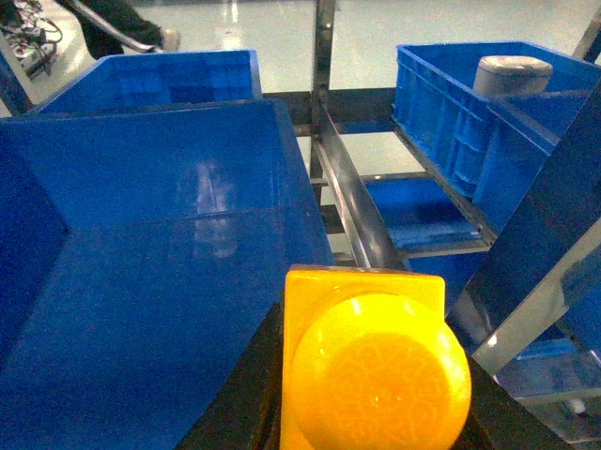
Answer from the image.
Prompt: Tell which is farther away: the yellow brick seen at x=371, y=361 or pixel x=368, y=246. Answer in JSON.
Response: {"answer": "pixel x=368, y=246"}

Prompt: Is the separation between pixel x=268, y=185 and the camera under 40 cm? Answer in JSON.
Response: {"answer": false}

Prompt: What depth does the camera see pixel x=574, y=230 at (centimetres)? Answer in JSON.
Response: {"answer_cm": 18.0}

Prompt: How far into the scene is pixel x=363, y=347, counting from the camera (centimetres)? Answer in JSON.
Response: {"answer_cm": 6.1}

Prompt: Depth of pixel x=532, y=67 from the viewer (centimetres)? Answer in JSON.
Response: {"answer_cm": 74.5}

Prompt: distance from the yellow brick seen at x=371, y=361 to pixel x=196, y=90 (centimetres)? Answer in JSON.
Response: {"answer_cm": 90.4}

